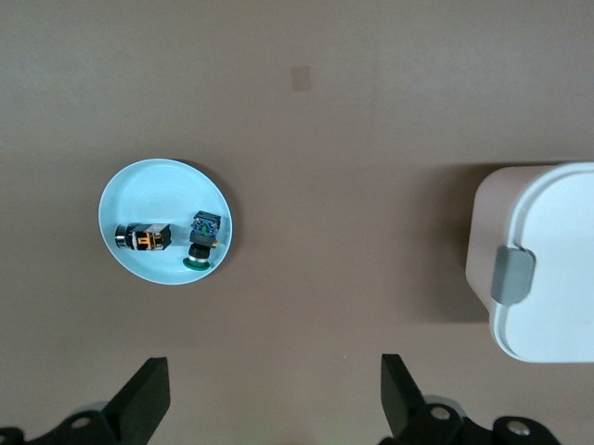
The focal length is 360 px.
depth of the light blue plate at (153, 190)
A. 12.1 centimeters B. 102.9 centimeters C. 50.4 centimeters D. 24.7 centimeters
C
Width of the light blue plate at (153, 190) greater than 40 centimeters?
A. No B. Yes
A
